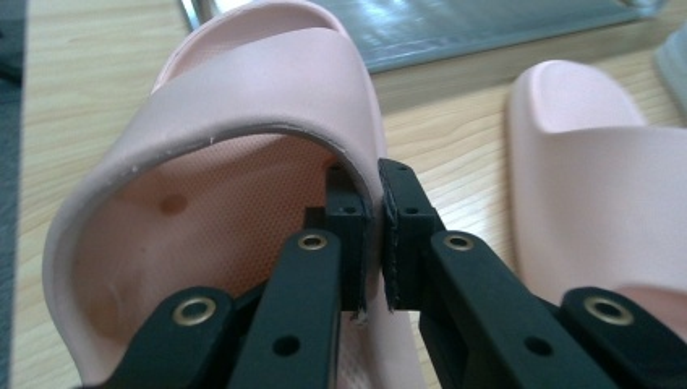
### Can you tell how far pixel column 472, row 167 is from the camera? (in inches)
Pixel column 472, row 167 sits about 9.3 in away.

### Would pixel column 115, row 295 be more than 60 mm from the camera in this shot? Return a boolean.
True

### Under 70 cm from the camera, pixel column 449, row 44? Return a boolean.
True

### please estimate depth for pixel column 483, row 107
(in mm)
Close to 272 mm.

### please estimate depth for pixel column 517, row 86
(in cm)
It's roughly 26.7 cm from the lens.

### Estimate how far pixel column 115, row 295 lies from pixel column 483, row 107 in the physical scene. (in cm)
About 26.3 cm apart.

